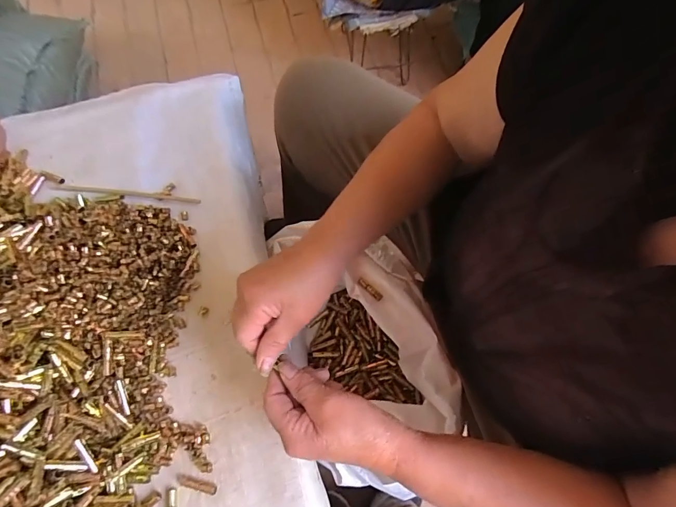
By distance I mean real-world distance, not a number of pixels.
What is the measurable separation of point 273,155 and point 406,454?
3.423 feet

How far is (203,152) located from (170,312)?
22.7cm

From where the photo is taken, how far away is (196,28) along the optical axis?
123.2 centimetres

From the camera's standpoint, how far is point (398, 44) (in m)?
1.165

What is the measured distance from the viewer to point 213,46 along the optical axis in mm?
1278

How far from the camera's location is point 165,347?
45.9 centimetres

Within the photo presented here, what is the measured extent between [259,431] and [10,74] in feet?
3.201

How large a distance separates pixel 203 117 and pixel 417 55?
1.092 metres

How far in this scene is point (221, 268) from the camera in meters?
0.494

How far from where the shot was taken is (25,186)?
53.5 centimetres

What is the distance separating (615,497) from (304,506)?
0.276 meters

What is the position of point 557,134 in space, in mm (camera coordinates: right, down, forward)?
(144, -78, 252)

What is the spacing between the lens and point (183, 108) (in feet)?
1.850

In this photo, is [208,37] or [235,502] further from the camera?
[208,37]

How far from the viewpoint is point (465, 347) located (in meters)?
0.377

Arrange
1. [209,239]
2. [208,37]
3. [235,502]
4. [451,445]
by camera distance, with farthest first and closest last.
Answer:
[208,37] > [209,239] > [235,502] > [451,445]

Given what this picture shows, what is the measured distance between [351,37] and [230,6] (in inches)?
20.33

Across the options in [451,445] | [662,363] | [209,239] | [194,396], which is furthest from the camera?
[209,239]

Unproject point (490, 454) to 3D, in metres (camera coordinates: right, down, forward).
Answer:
(0.126, 0.166, 0.318)

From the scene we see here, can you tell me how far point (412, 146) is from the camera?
0.391 m

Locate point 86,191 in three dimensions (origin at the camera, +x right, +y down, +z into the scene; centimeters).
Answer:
(-34.6, -8.5, 52.9)

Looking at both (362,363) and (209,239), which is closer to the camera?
(209,239)

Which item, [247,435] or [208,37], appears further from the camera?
[208,37]
